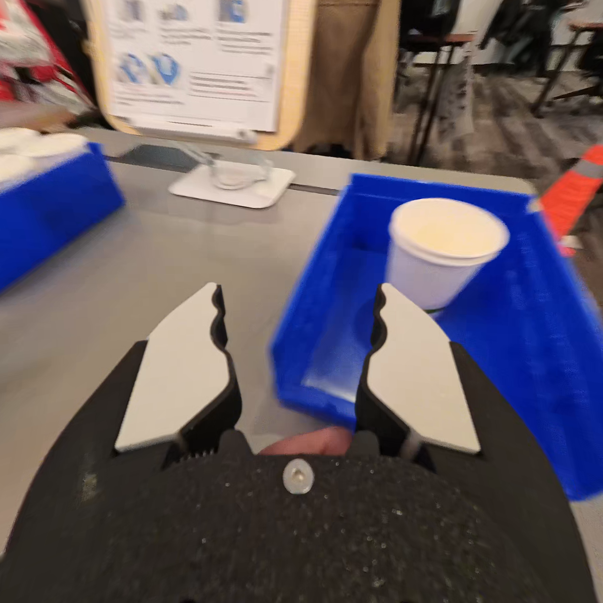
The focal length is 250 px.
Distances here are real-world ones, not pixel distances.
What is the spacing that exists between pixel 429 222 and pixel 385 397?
208 millimetres

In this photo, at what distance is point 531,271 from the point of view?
0.252m

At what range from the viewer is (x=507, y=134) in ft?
8.652

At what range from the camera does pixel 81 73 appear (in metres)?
1.105

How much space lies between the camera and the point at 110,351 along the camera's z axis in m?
0.289

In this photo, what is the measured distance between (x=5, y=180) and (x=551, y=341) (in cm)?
62.7

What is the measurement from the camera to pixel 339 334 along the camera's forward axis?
0.296 meters

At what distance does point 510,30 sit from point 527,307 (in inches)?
244.25

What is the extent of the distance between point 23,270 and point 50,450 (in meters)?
0.474

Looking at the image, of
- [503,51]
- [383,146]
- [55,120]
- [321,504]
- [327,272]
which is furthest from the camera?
[503,51]

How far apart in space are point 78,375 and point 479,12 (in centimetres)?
653.9

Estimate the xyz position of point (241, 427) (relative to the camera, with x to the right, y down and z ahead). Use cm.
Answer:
(-5.5, 11.7, 23.5)

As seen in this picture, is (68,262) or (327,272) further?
(68,262)

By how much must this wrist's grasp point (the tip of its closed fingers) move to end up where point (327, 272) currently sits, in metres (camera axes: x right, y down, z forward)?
(0.029, -0.023, 0.140)

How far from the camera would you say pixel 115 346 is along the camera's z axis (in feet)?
0.962

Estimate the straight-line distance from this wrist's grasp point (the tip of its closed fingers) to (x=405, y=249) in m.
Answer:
0.128

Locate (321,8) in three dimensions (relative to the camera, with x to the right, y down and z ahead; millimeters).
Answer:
(91, -1357, 1171)

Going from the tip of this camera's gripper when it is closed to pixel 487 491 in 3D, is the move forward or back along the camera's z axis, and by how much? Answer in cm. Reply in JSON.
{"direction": "back", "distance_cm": 9.3}

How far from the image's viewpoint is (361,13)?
1.147m

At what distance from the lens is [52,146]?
1.278ft

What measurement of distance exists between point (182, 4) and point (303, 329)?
1.524ft

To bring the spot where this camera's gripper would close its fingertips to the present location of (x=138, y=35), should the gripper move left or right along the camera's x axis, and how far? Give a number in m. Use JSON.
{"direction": "left", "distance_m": 0.233}

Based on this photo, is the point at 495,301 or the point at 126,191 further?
the point at 126,191

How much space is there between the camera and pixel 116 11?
362 millimetres

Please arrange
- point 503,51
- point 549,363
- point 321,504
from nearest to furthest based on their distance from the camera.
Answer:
1. point 321,504
2. point 549,363
3. point 503,51

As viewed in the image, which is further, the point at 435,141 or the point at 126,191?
the point at 435,141

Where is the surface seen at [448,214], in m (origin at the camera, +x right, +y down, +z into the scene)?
(0.135, -0.080, 0.233)
